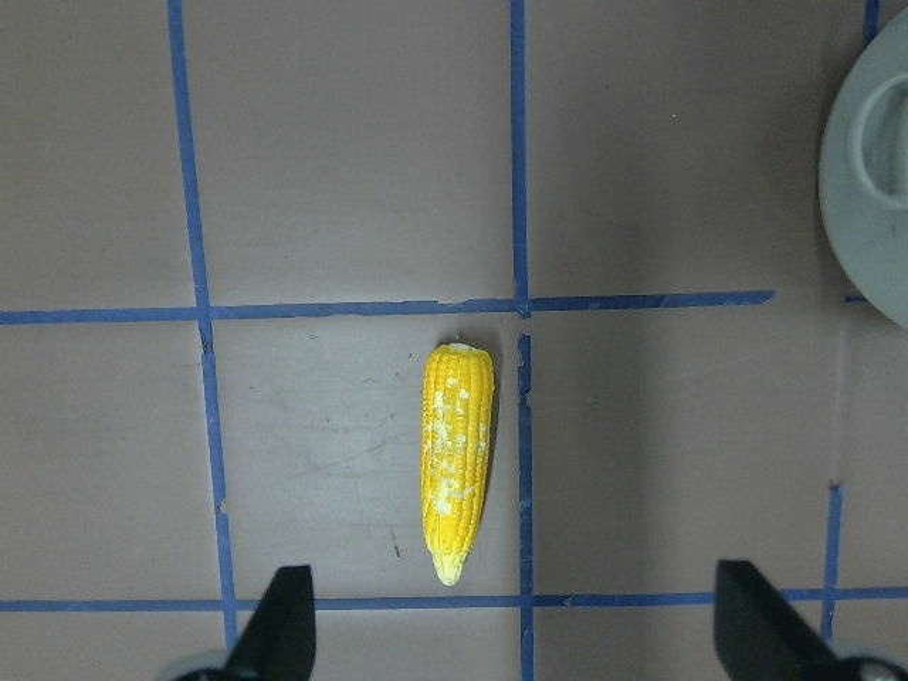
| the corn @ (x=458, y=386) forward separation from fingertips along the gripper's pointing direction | 29 cm. |
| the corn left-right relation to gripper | Left. |
